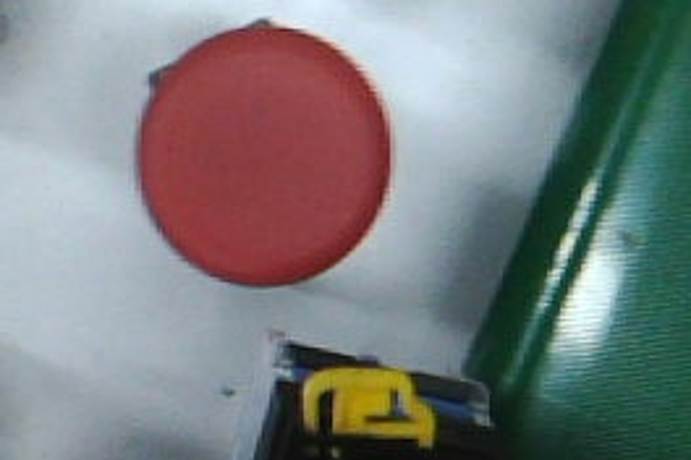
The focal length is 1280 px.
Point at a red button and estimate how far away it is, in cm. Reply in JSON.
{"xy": [268, 142], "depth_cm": 19.1}
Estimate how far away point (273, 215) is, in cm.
19.3
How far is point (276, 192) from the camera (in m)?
0.193
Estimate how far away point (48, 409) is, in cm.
26.8
